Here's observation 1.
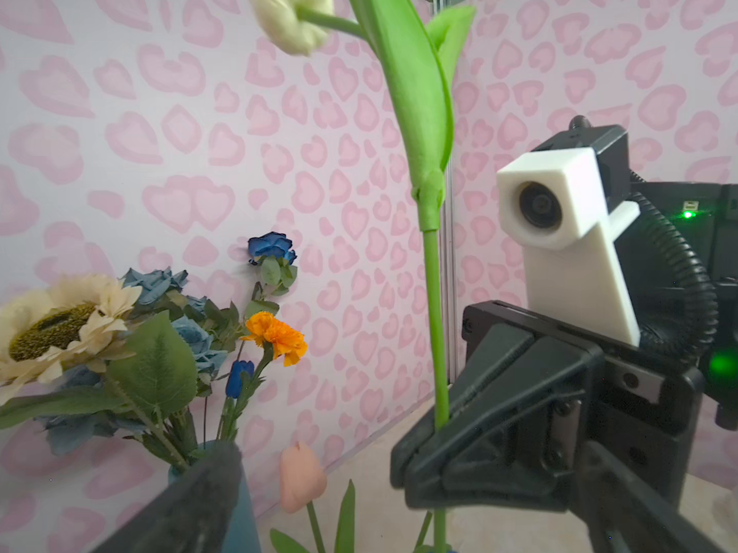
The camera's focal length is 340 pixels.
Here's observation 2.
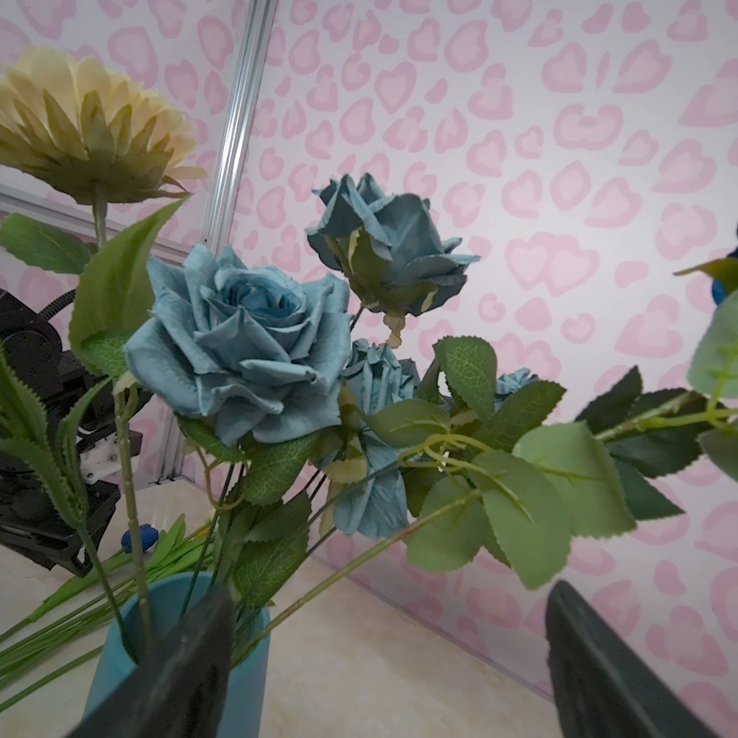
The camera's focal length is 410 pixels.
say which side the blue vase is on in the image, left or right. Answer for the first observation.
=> left
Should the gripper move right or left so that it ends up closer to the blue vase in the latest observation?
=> left
